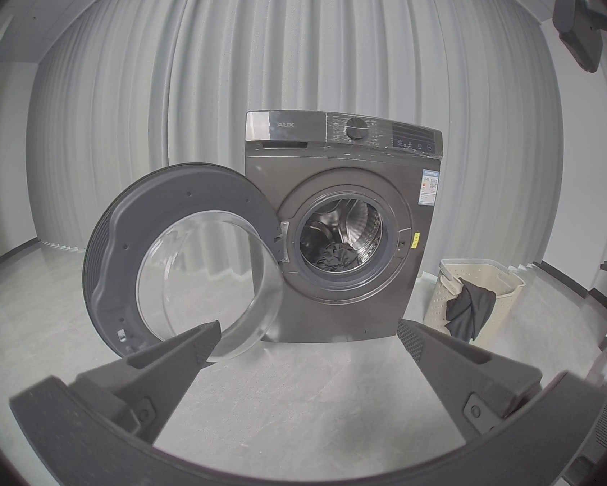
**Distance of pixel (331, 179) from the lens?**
50.1 cm

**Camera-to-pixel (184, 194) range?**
26.9 cm

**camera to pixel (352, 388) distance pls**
56.5 cm

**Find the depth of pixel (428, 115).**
82.3 cm

